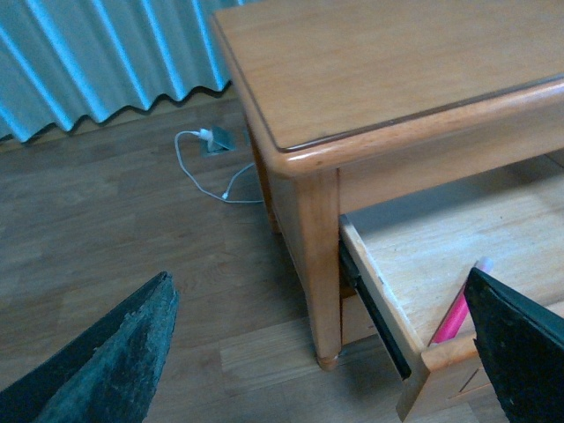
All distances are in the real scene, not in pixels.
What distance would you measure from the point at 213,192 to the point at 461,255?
2.500 ft

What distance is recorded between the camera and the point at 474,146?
32.3cm

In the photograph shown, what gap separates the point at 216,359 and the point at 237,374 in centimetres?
5.5

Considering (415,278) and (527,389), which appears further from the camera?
(415,278)

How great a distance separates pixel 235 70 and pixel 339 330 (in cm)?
38.6

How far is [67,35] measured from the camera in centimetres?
118.1

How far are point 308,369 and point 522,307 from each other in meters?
0.64

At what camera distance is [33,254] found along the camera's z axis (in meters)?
0.97

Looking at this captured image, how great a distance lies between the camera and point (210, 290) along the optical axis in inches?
32.10

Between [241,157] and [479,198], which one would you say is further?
[241,157]

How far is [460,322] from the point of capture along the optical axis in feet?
1.18

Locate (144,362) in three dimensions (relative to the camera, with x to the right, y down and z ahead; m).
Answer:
(-0.032, 0.034, 0.081)

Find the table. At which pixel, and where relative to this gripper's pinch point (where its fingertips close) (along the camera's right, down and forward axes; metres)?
[369,80], offset (0.072, -0.146, 0.225)

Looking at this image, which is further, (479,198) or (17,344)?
(17,344)

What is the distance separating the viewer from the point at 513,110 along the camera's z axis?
28.4 cm

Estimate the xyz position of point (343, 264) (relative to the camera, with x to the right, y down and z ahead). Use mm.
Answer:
(69, 53, 392)

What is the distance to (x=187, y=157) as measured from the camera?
3.903 ft

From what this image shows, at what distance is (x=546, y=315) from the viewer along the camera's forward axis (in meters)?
0.08
